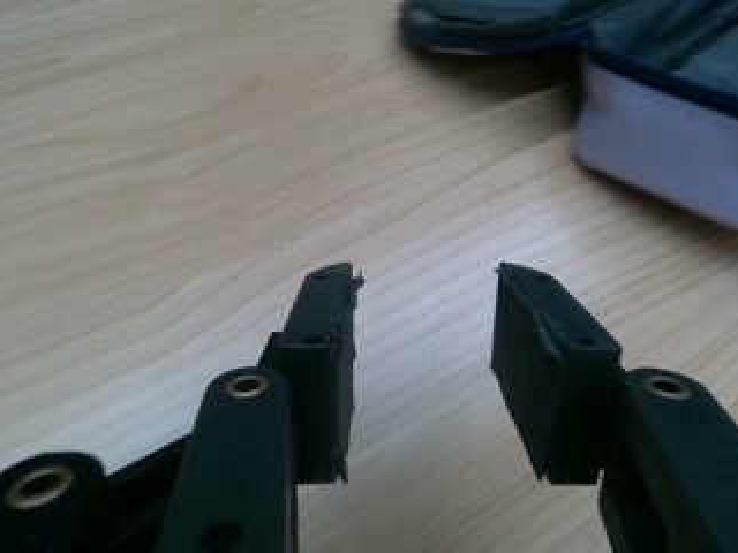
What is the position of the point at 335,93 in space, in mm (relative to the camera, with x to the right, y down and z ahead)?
(-15, -82, 224)

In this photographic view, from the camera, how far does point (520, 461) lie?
0.136 metres

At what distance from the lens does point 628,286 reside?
168 millimetres

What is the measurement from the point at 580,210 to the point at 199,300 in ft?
0.459

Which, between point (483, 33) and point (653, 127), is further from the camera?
point (483, 33)

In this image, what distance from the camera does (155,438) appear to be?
138 millimetres

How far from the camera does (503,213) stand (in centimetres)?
18.6

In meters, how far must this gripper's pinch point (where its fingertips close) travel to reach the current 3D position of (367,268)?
0.059

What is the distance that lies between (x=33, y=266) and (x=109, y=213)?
0.100 ft

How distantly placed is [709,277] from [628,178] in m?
0.045

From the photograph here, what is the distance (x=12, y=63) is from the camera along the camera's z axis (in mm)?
235

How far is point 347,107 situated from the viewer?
0.220 metres

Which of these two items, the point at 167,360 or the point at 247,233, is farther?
the point at 247,233

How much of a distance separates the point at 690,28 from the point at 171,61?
0.757ft

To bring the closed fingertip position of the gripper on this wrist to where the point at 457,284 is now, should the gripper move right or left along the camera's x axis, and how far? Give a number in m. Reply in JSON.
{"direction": "right", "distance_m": 0.019}

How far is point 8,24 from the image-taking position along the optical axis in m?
0.253

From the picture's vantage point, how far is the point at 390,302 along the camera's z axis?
0.536ft

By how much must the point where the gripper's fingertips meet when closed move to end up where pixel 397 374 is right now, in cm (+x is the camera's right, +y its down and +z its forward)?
(-0.3, 2.2, 3.6)

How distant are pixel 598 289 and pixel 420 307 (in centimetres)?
6.1

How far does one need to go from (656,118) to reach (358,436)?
0.146 m

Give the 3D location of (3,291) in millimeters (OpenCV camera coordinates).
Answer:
(-119, 5, 164)

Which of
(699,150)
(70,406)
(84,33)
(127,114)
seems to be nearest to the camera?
(70,406)

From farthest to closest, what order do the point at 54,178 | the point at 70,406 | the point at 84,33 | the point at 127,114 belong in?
the point at 84,33
the point at 127,114
the point at 54,178
the point at 70,406

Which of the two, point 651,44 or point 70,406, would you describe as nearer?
point 70,406

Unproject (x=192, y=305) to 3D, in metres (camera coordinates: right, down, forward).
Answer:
(-0.057, 0.009, 0.162)

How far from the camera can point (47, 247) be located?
174 mm

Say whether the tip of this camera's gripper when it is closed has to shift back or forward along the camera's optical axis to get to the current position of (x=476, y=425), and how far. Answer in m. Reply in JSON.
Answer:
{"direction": "forward", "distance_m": 0.028}
